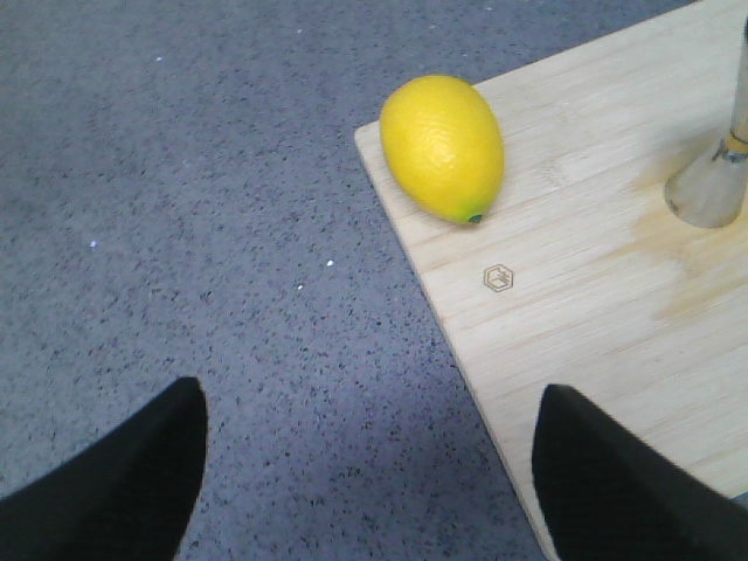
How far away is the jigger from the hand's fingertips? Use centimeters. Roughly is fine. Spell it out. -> Twenty-seven centimetres.
